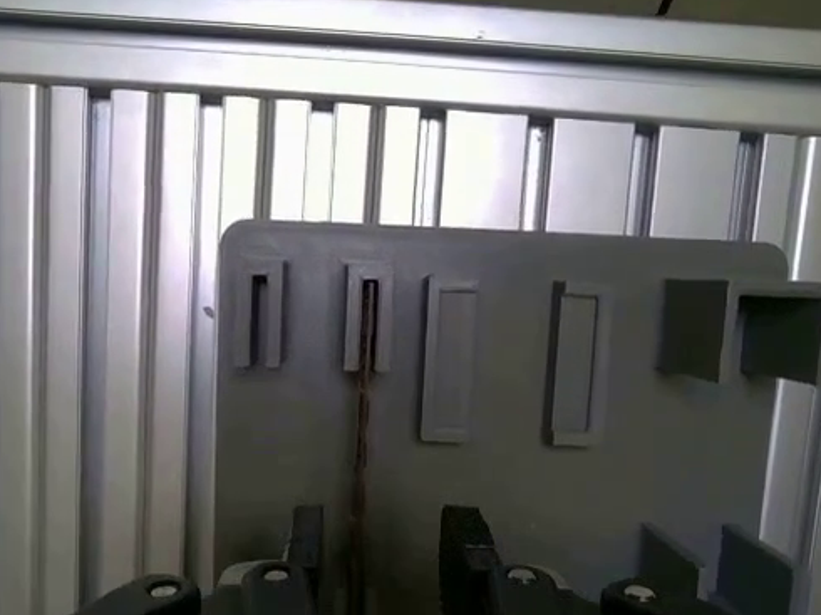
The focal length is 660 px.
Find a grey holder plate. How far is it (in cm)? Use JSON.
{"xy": [526, 406], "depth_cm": 24.1}
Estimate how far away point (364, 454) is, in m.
0.239
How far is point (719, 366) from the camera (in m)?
0.205
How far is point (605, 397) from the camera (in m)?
0.241
